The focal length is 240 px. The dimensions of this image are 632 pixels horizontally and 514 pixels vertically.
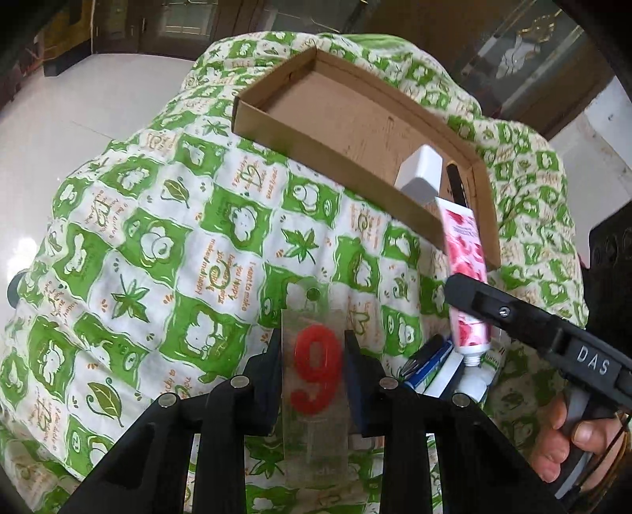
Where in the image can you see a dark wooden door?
(185, 23)

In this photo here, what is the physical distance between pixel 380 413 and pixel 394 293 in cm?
12.7

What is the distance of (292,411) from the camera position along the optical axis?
10.0 centimetres

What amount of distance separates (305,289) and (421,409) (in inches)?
4.05

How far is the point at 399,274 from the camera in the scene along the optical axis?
19.3cm

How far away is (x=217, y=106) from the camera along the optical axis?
18.3 cm

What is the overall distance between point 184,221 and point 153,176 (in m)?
0.05

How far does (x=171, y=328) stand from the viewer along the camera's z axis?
10.8 cm

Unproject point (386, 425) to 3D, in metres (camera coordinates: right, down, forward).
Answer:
(0.024, 0.049, 0.063)

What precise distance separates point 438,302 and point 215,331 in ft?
0.62

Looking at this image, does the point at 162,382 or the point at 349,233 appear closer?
the point at 162,382

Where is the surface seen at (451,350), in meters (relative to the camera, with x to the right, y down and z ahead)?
(0.124, 0.069, 0.181)

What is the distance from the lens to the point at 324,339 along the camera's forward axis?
0.11 metres

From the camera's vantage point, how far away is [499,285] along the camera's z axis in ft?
0.76

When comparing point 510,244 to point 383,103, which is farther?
point 383,103

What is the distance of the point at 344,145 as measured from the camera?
21.4 cm

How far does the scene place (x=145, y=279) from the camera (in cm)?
10.9

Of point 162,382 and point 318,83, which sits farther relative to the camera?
point 318,83
